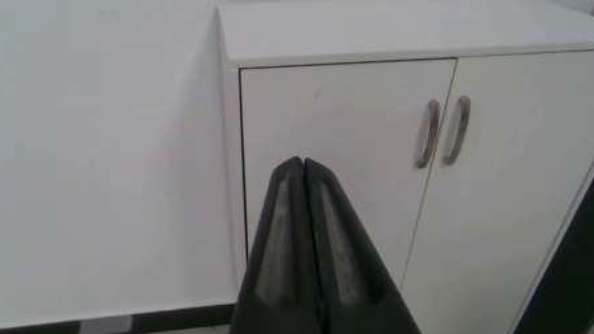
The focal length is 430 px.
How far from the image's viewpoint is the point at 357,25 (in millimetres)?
523

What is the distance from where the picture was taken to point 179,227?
2.625ft

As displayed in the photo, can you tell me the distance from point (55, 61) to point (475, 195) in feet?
1.98

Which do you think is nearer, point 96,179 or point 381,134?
point 381,134

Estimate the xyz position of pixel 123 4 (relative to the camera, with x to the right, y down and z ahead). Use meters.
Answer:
(-0.234, -0.220, 0.582)

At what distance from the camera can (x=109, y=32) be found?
1.955 feet

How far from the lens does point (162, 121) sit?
68.2cm

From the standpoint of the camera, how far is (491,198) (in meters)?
0.59

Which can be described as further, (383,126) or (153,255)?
(153,255)

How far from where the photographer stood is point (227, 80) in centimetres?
43.9

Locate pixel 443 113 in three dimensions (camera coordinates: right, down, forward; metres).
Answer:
(0.163, -0.059, 0.499)

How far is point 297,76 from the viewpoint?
17.26 inches

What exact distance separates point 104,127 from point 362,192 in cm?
41.5

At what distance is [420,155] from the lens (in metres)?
0.52

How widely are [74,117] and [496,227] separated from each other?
640mm

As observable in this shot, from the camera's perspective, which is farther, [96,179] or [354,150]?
[96,179]

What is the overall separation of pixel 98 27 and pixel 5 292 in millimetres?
569

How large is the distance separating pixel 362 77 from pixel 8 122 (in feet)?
1.75

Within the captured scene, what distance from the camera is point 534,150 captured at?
0.56 m

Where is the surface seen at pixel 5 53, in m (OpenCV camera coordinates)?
(-0.403, -0.158, 0.580)

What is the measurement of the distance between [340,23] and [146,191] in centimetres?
43.4
